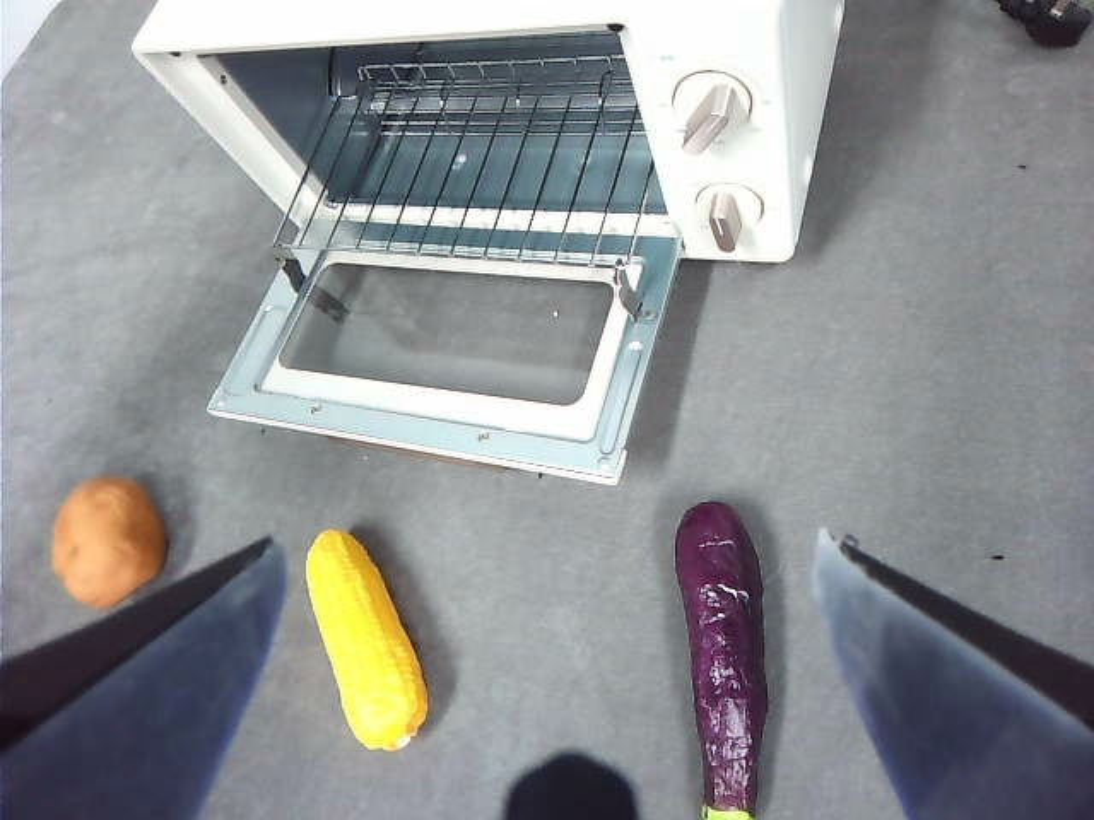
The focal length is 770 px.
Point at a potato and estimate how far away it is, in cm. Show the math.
Location: (110, 538)
Edge pixels: (72, 491), (140, 587)
Size in pixels = √((140 - 72)² + (587 - 491)²) = 118 px
True size ≈ 7.8 cm
Depth = focal length × true size / size in pixels = 770 × 7.8 / 118 = 50.9 cm
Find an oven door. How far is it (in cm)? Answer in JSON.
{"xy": [445, 351], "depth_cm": 53.6}
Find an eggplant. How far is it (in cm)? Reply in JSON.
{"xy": [725, 650], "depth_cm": 36.6}
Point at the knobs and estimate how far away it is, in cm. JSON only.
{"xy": [711, 113], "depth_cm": 34.9}
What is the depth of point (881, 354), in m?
0.442
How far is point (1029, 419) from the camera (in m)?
0.404
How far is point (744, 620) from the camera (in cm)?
37.0
